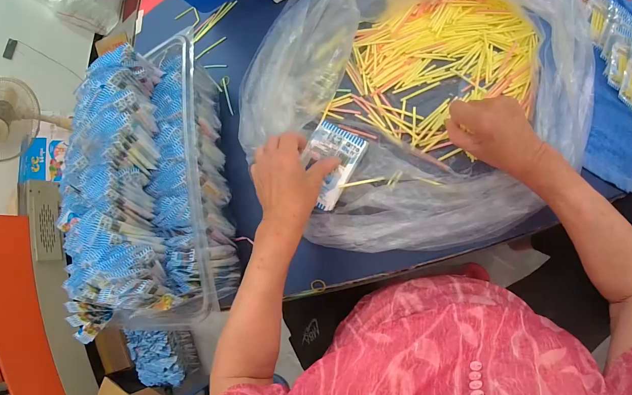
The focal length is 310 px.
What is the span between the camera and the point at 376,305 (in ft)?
1.24

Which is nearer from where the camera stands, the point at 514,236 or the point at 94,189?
the point at 514,236

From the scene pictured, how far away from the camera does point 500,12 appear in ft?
1.15

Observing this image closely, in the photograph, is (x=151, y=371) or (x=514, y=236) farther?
(x=151, y=371)

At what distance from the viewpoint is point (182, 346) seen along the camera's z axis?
114.9 cm

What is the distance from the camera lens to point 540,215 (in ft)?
1.05

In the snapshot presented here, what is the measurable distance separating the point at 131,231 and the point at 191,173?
14.1 centimetres

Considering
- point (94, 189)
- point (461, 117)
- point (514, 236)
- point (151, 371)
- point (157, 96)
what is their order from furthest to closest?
1. point (151, 371)
2. point (157, 96)
3. point (94, 189)
4. point (514, 236)
5. point (461, 117)

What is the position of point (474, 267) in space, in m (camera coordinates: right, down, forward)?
(0.489, 0.217, 0.866)

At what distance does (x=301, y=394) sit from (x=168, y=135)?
1.331ft

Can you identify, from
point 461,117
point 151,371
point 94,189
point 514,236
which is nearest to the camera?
point 461,117

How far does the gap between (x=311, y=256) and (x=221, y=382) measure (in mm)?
218

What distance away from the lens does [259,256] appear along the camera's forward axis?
0.35 meters

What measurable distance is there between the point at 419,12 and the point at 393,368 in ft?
1.54

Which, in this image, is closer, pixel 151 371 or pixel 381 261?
pixel 381 261

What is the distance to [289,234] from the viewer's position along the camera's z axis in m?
0.34

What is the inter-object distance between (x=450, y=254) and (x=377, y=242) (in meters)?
0.10

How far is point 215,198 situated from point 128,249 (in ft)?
0.53

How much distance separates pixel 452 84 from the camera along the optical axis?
0.39 m

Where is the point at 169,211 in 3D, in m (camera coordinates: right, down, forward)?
(-0.220, 0.019, 0.433)

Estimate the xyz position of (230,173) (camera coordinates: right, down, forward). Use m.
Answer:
(-0.142, -0.040, 0.507)

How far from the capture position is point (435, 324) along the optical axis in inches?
10.99

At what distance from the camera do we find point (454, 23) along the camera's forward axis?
370mm
